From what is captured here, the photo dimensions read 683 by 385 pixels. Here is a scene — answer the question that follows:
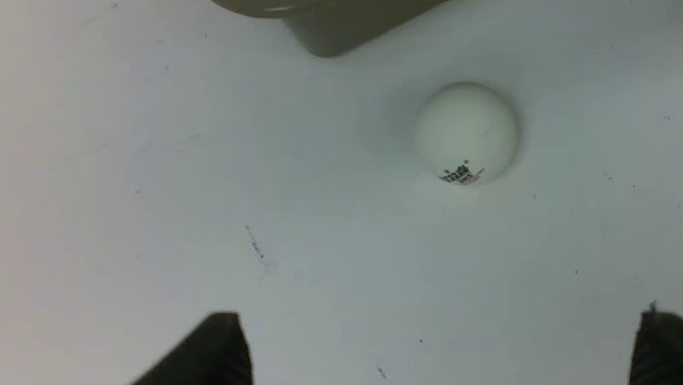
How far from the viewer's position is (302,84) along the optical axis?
377mm

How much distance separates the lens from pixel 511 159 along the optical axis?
333 mm

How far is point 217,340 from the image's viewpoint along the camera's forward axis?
107 mm

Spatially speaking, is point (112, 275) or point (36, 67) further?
point (36, 67)

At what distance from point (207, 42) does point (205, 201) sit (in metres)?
0.078

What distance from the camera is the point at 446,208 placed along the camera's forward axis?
34.5 centimetres

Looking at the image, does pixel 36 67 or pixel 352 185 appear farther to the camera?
pixel 36 67

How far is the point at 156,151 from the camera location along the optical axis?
373mm

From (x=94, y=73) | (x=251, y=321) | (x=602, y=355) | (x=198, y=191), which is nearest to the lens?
(x=602, y=355)

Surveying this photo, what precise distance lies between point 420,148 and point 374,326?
70 mm

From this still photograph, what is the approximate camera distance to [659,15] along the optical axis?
369 millimetres

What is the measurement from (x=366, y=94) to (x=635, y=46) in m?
0.118

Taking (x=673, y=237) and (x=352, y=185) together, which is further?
(x=352, y=185)

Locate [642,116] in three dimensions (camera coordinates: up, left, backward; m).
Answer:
(0.031, -0.125, -0.350)

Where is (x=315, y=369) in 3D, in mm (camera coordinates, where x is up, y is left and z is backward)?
(-65, 9, -326)

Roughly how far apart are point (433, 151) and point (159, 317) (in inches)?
4.83

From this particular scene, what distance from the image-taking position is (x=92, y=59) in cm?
39.6

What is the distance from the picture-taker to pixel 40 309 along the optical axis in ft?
1.150

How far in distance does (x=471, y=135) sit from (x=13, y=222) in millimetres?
190

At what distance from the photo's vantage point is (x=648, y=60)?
36.1 cm

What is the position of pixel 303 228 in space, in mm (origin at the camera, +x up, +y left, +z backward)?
(-14, 15, -350)

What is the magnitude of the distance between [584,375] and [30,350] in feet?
0.682

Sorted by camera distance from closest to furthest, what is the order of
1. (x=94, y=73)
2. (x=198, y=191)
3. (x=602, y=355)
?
(x=602, y=355)
(x=198, y=191)
(x=94, y=73)
